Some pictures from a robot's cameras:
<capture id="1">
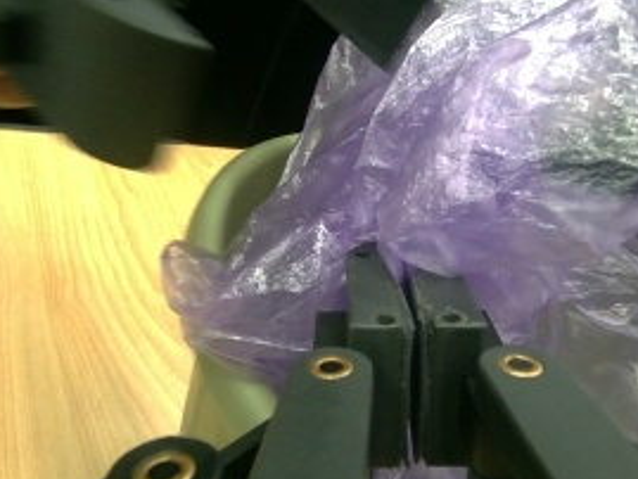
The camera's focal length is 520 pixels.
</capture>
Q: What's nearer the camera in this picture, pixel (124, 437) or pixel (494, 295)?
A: pixel (494, 295)
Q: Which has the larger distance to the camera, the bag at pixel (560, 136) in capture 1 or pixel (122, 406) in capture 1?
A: pixel (122, 406) in capture 1
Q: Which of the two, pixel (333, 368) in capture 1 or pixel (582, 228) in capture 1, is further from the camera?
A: pixel (582, 228) in capture 1
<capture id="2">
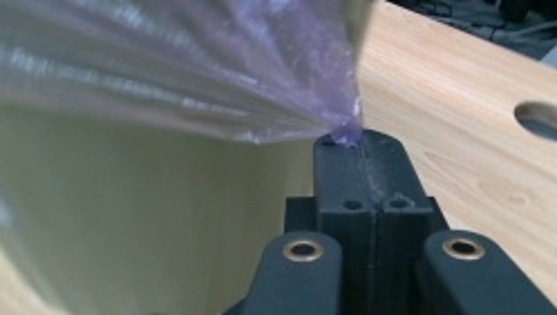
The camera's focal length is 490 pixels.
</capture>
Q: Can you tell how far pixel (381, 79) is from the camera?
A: 37.5 centimeters
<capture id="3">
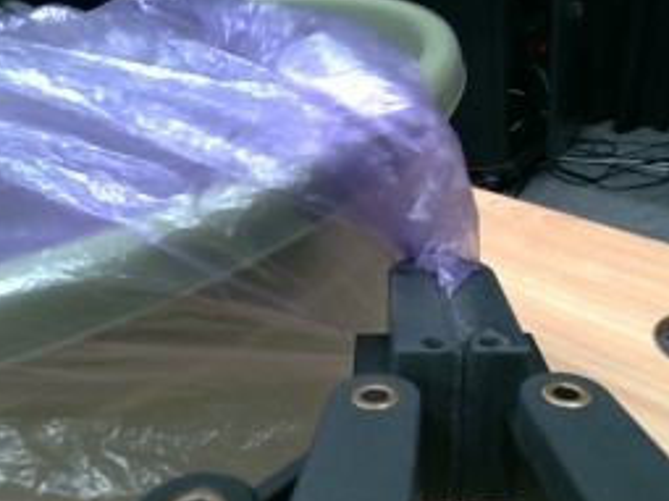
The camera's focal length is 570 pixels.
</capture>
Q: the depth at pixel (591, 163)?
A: 179.3 centimeters
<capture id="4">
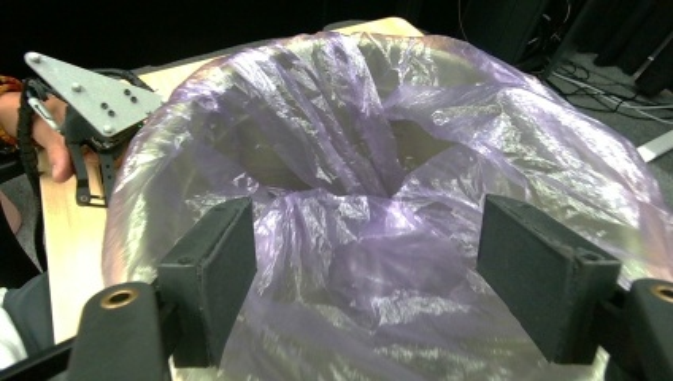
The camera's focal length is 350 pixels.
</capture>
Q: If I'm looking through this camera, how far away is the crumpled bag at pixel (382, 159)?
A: 23.9 centimeters
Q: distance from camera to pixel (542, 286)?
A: 7.4 centimeters
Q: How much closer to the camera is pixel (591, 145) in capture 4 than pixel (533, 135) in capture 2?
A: 19.5 centimeters
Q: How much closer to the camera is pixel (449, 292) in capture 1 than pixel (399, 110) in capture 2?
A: 25.9 centimeters
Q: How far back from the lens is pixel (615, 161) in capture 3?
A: 176.7 centimeters
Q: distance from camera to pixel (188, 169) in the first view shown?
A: 53.3 centimeters
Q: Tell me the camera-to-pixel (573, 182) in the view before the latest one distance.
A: 174.1 centimeters
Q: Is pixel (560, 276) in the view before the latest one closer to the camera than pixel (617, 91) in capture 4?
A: yes
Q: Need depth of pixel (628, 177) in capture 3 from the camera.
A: 171.4 centimeters
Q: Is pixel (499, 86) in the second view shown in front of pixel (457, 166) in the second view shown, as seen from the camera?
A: no
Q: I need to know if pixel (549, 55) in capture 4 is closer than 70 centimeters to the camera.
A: no
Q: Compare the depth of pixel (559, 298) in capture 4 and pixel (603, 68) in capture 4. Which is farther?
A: pixel (603, 68) in capture 4
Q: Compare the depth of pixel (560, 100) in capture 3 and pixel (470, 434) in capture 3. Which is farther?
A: pixel (560, 100) in capture 3
